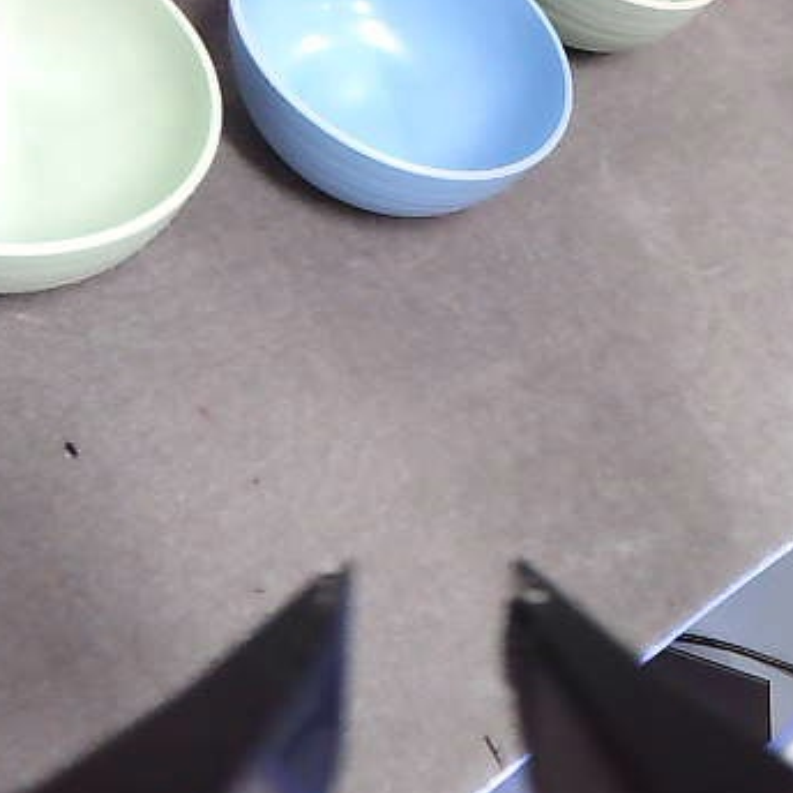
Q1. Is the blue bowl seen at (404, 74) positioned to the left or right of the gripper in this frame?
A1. The blue bowl seen at (404, 74)? left.

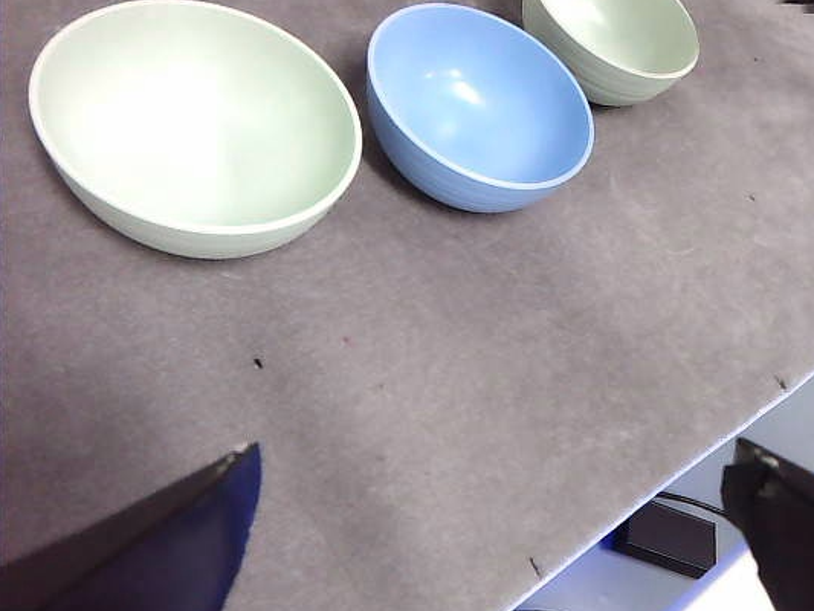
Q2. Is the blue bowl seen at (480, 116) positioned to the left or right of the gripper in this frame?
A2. The blue bowl seen at (480, 116)? left.

